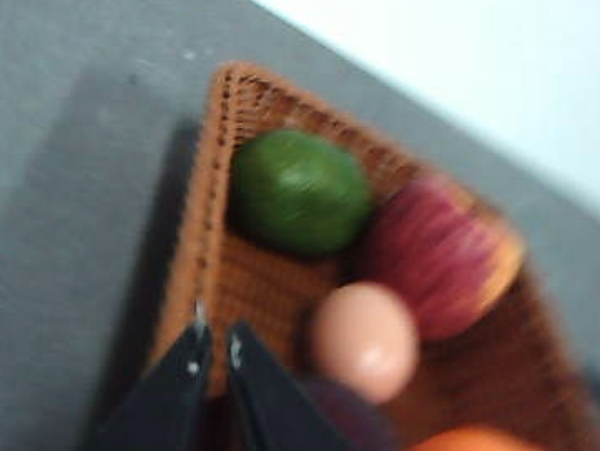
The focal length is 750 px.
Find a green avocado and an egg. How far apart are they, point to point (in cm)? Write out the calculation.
Green avocado: at (300, 190), depth ≈ 34.9 cm
Egg: at (363, 333), depth ≈ 30.1 cm
Gap across the image ≈ 5.9 cm
Depth gap = 34.9 - 30.1 = 4.8 cm
Total distance = sqrt(gap across the image^2 + depth gap^2) = sqrt(5.9^2 + 4.8^2) = 7.6 cm
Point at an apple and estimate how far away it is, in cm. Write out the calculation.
Location: (452, 257)
Edges: (387, 201), (489, 306)
Span in pixels = sqrt((489 - 387)^2 + (306 - 201)^2) = 146 px
True span ≈ 6.8 cm
Distance = focal length * true span / span in pixels = 750 * 6.8 / 146 = 34.9 cm
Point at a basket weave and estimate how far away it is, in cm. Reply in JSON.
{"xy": [504, 375], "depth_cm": 35.2}
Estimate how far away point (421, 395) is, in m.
0.35
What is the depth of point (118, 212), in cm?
35.5
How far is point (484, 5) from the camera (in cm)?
72.6
